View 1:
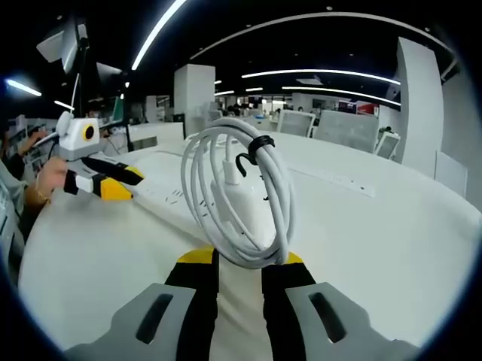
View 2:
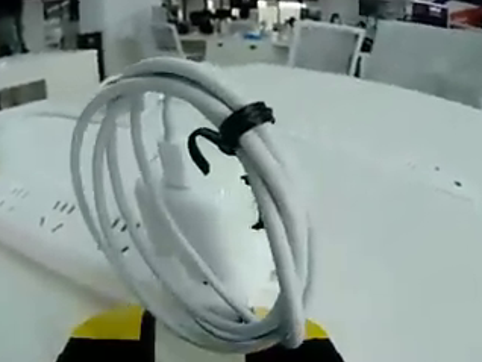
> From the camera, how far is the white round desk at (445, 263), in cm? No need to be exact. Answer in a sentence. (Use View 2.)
I'd say 18 cm.
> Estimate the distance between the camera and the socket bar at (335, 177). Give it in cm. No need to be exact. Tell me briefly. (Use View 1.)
32 cm, roughly.
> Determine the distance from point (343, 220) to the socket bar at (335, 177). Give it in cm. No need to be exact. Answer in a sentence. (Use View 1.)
I get 17 cm.
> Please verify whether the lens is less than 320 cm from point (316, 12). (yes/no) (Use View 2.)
No.
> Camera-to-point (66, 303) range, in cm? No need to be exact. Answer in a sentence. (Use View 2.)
I'd estimate 14 cm.
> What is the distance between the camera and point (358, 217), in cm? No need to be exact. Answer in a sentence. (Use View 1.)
I'd say 19 cm.
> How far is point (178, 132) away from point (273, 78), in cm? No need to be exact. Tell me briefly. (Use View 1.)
Approximately 402 cm.
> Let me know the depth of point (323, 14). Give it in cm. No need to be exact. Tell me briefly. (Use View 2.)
Close to 476 cm.
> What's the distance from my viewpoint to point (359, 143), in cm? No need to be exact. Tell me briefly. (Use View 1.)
75 cm.
